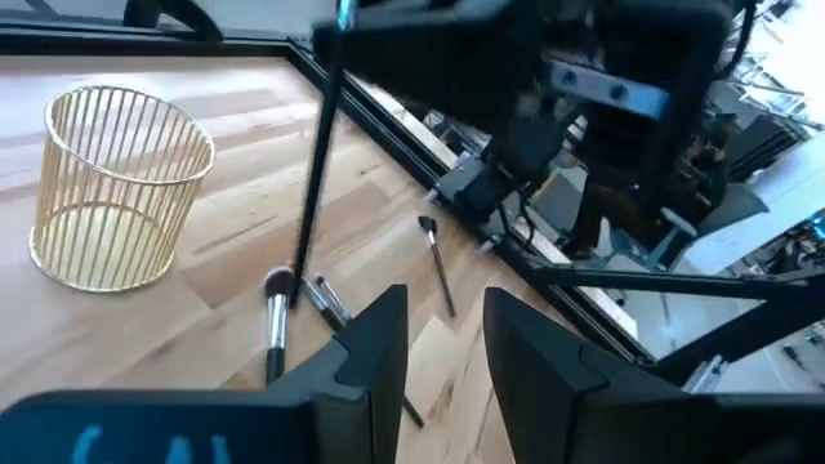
The straight-line distance between the gripper tips and the thin dark brush handle at pixel 433,246 is 16 inches.
